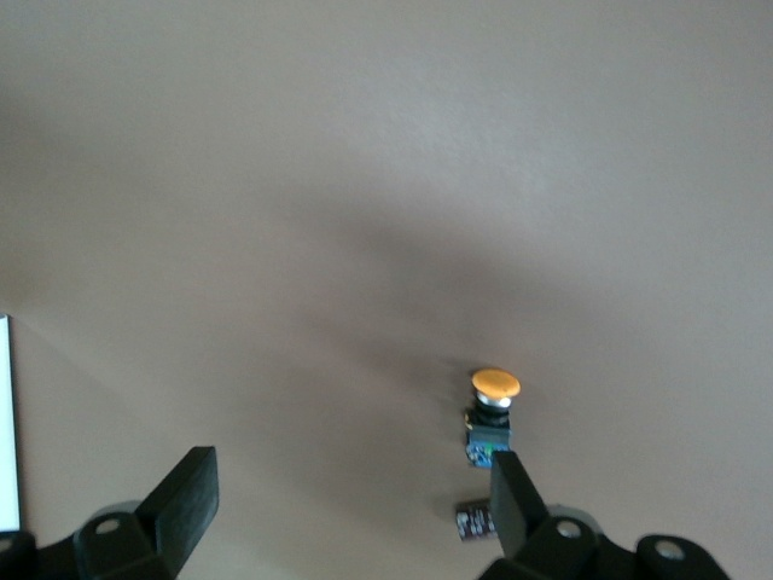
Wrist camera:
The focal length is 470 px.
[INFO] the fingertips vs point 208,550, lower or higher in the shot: higher
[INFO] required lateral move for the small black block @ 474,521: right
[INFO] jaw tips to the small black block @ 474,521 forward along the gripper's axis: 23.7 cm
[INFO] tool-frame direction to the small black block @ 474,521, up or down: down
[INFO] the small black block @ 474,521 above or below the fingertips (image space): below
